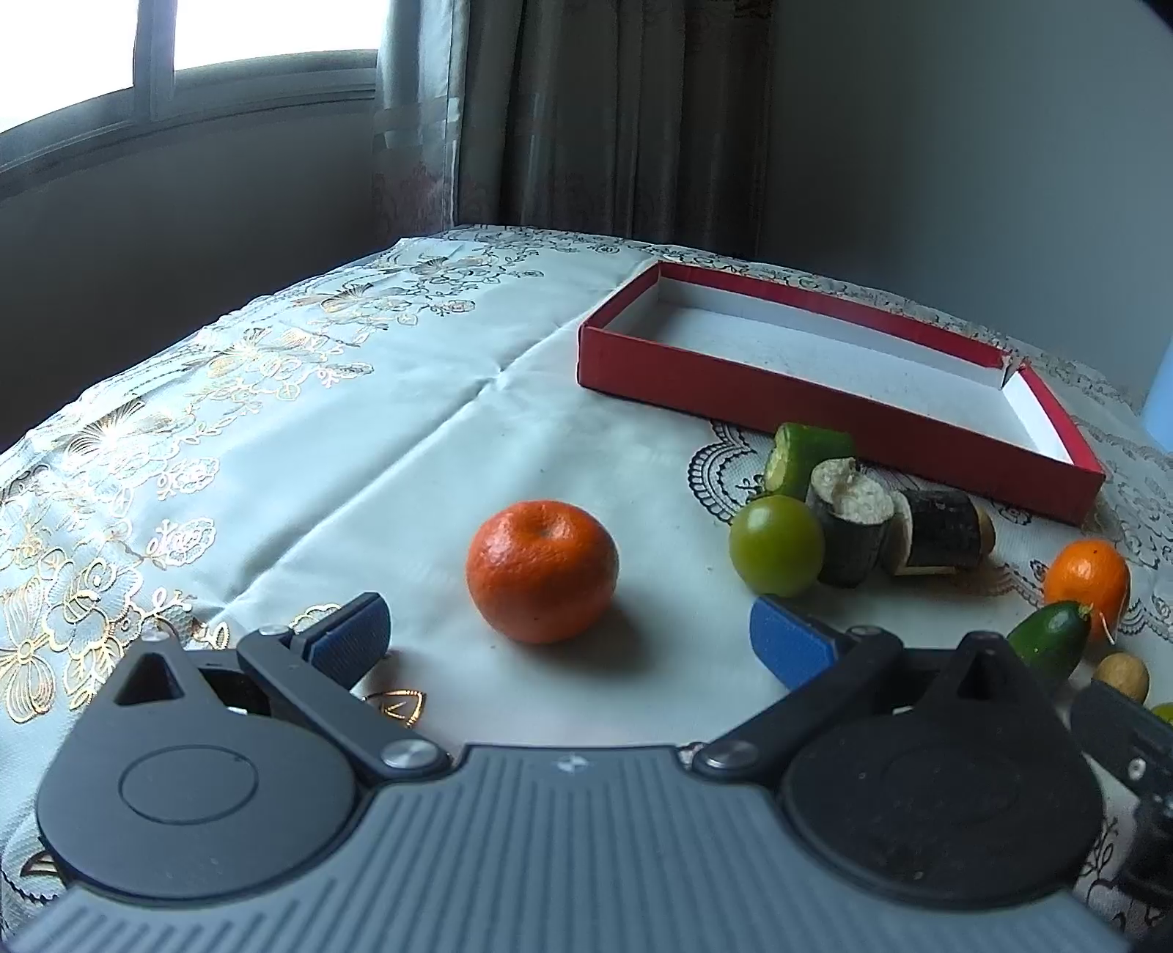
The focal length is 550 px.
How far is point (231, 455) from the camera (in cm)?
22.7
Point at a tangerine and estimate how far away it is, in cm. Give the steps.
Location: (543, 564)
Edge pixels: (465, 571), (617, 571)
Size in pixels = 617 - 465 = 152 px
Real size ≈ 4.4 cm
Distance = focal length * real size / size in pixels = 550 * 4.4 / 152 = 15.9 cm
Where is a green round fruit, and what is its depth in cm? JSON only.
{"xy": [776, 537], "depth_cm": 16.5}
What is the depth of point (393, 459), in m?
0.232
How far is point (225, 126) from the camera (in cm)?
55.9
